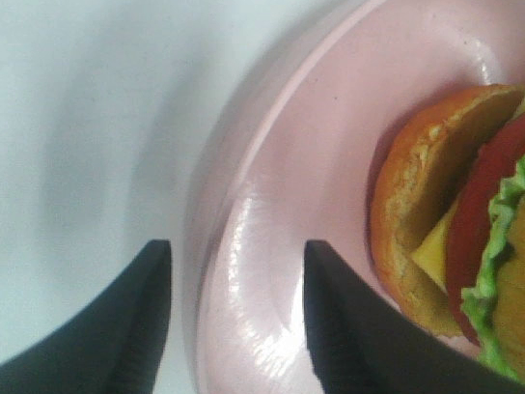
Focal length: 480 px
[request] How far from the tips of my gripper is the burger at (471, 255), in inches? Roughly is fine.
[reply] The burger at (471, 255) lies roughly 3 in from the fingertips.
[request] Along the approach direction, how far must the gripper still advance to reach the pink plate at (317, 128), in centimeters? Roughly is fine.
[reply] For the fingertips to be even with the pink plate at (317, 128), the arm must advance 6 cm.
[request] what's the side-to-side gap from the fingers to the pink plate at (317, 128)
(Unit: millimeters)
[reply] Taken left-right from the claw, the pink plate at (317, 128) is located 28 mm to the right.
